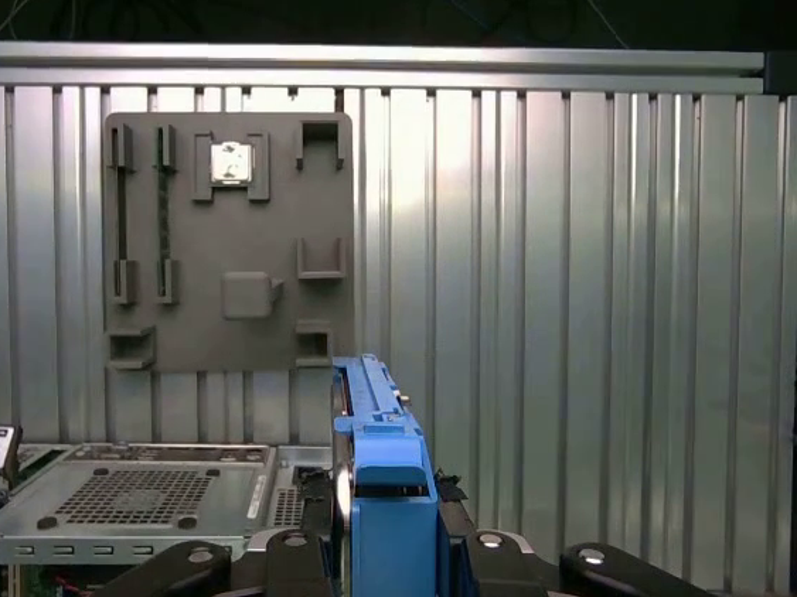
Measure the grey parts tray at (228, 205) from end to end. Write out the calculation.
Real size ~ 21.4 cm
Edge pixels: (227, 114), (230, 370)
Apparent size = sqrt((230 - 227)**2 + (370 - 114)**2) = 256 px
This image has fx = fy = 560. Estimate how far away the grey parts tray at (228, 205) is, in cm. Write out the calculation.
Distance from the camera = focal length * real size / apparent size = 560 * 21.4 / 256 = 46.8 cm
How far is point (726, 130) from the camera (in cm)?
49.4
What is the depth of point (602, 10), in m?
1.323
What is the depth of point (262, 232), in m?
0.468
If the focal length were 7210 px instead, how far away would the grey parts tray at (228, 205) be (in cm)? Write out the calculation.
Distance from the camera = focal length * real size / apparent size = 7210 * 21.4 / 256 = 602.7 cm
